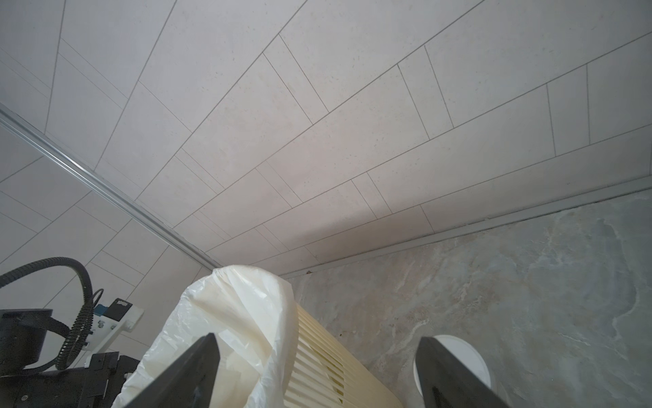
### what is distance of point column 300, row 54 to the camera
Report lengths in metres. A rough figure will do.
0.34 m

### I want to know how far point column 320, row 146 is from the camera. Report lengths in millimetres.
440 mm

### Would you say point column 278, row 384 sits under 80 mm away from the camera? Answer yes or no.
No

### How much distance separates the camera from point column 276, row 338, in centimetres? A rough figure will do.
17 cm

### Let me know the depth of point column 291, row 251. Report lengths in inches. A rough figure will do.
27 in

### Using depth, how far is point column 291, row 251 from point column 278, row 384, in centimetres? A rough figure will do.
54 cm

